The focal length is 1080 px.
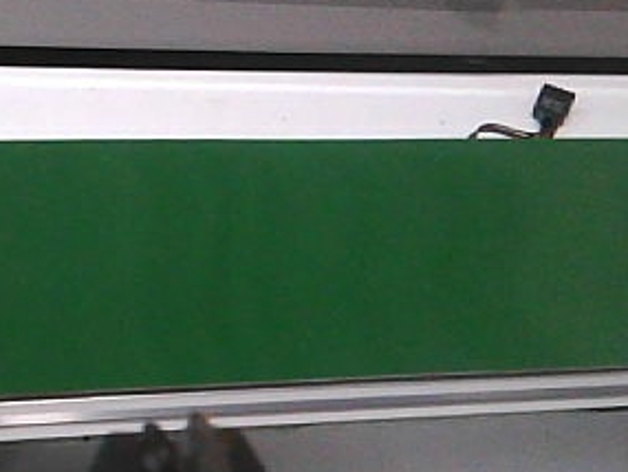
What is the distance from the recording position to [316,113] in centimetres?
66.2

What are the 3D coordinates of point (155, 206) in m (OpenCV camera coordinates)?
(-0.066, -0.013, 0.449)

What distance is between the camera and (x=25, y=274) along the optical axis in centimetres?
40.2

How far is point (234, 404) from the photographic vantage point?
1.253 ft

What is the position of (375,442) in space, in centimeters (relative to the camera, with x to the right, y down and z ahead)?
(2.6, 8.8, 47.0)

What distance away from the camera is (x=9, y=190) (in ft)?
1.44

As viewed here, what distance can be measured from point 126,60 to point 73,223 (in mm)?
261

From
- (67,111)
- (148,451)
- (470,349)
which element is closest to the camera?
(148,451)

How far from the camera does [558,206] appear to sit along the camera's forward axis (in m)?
0.51

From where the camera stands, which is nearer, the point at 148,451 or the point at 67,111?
the point at 148,451

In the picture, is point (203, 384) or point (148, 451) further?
point (203, 384)

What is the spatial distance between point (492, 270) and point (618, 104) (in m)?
0.32

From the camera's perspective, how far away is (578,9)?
0.73m

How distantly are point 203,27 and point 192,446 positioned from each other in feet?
1.89

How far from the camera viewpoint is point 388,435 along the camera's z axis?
0.47m

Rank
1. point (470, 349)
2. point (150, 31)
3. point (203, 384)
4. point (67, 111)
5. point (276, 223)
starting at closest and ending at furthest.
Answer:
point (203, 384) → point (470, 349) → point (276, 223) → point (67, 111) → point (150, 31)

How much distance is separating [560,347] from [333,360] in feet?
0.30

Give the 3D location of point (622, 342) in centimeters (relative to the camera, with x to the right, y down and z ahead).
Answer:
(11.9, 4.2, 44.2)

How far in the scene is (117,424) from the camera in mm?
376

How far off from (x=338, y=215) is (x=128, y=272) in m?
0.10

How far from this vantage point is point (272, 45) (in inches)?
27.15

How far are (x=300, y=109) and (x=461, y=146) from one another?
0.524 ft

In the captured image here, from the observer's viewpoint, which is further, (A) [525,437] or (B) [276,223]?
(A) [525,437]
